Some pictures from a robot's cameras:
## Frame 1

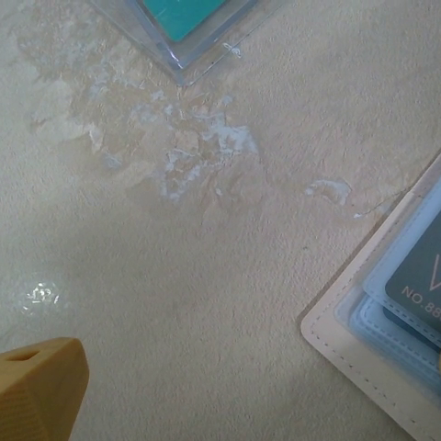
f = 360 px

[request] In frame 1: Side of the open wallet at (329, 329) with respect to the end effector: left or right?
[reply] right
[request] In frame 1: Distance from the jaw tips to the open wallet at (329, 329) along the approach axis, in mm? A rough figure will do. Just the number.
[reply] 15
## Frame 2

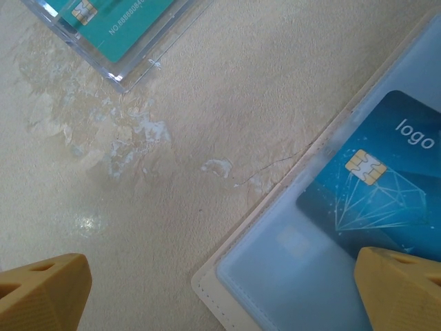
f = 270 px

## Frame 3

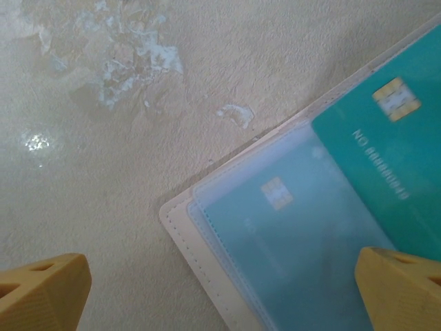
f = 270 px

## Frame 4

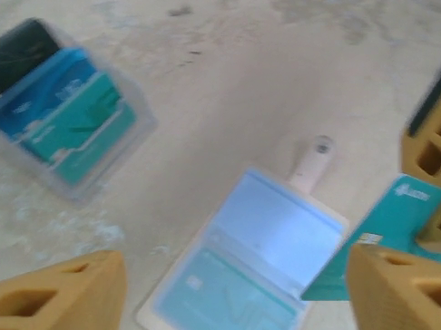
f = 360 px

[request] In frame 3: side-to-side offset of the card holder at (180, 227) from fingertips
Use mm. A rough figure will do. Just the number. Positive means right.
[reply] -16
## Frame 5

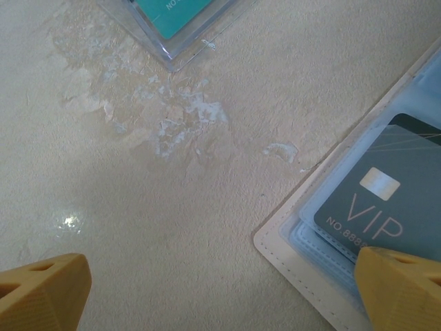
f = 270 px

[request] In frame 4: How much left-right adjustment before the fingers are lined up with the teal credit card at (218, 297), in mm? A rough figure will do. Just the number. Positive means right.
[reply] -9
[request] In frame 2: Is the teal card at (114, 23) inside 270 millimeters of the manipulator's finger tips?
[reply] Yep.
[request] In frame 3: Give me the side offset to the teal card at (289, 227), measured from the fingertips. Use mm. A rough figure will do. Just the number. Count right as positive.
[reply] +26
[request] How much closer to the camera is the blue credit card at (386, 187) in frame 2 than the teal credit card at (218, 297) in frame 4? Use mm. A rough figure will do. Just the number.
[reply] 166
